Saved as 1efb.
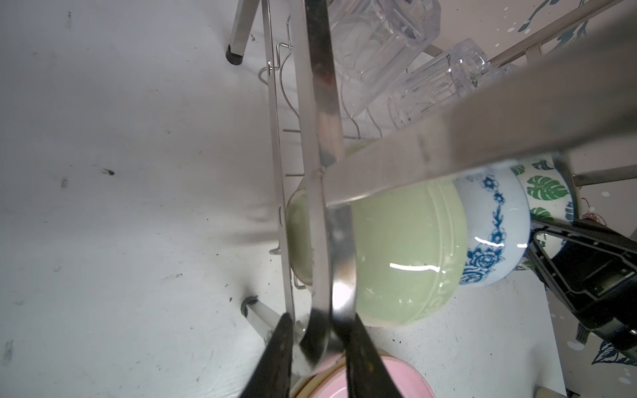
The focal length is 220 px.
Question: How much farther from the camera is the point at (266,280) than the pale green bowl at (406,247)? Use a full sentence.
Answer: Measured from the camera, the point at (266,280) sits behind the pale green bowl at (406,247) by 0.109 m.

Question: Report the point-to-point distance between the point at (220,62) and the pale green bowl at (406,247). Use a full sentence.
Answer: The distance from the point at (220,62) to the pale green bowl at (406,247) is 0.231 m.

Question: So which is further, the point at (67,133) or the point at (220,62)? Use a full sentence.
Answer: From the camera's viewpoint, the farther of the point at (67,133) and the point at (220,62) is the point at (220,62).

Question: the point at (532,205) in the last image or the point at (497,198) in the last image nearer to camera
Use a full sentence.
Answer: Of the point at (532,205) in the last image and the point at (497,198) in the last image, the lower depth value goes to the point at (497,198) in the last image.

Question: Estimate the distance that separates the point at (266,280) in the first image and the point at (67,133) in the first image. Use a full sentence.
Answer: A straight line from the point at (266,280) in the first image to the point at (67,133) in the first image would be 0.181 m long.

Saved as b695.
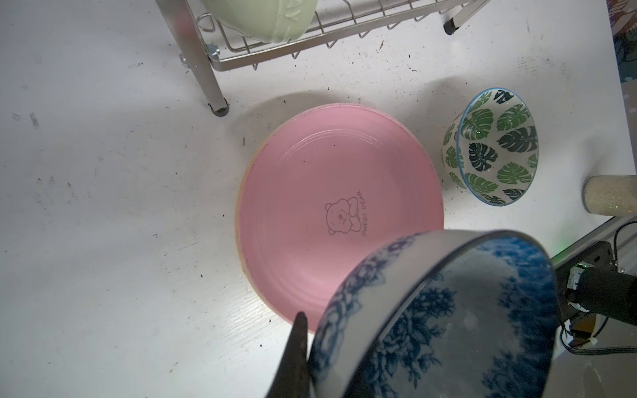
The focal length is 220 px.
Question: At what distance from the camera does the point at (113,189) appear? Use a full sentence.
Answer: In camera coordinates, the point at (113,189) has a depth of 0.193 m.

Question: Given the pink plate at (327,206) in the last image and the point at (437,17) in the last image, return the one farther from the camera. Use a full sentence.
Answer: Of the pink plate at (327,206) in the last image and the point at (437,17) in the last image, the one with the larger depth is the point at (437,17) in the last image.

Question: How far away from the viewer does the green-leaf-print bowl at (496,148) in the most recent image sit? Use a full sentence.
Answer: The distance between the lens and the green-leaf-print bowl at (496,148) in the most recent image is 0.291 m.

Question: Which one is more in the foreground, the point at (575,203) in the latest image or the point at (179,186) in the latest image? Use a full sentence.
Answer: Of the point at (575,203) in the latest image and the point at (179,186) in the latest image, nearest the camera position is the point at (179,186) in the latest image.

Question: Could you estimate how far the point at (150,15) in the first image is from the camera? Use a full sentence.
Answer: From the lens, the point at (150,15) in the first image is about 0.196 m away.

